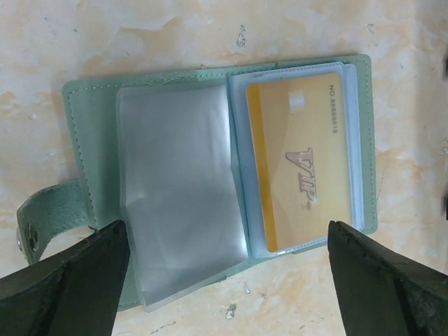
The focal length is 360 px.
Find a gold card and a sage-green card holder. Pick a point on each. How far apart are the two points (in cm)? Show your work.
Gold card: at (296, 104), depth ≈ 17.8 cm
Sage-green card holder: at (79, 203), depth ≈ 16.2 cm
Gap across the image ≈ 11.2 cm
Depth gap = 17.8 − 16.2 = 1.6 cm
Distance = √(gap across the image² + depth gap²) = √(11.2² + 1.6²) = 11.3 cm
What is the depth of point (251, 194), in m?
0.18
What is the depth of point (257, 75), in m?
0.17
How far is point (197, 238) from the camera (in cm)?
17.2
